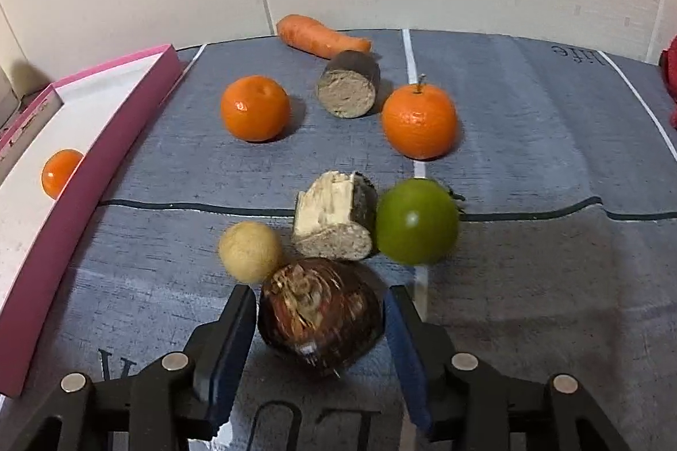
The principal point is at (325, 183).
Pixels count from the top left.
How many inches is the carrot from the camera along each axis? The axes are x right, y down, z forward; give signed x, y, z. (-0.5, -5.3, 10.4)
